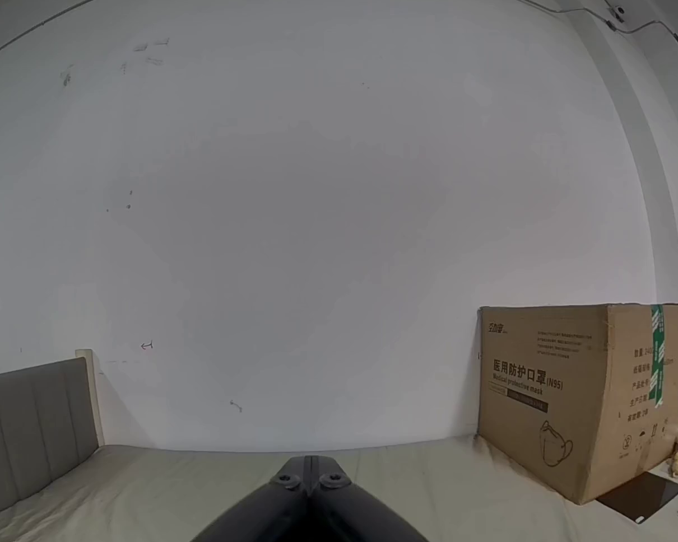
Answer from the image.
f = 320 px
Find the real distance, not the image one, between point <233, 120> and point <482, 411>. In centimetres, please. 150.5
Find the depth of point <482, 411>. In centimetres, please. 107.4
Looking at this photo, what's the depth of point <419, 108>, in centimetres? 124.3
What's the distance to point <233, 120> from the camera position, in centimetres? 115.2
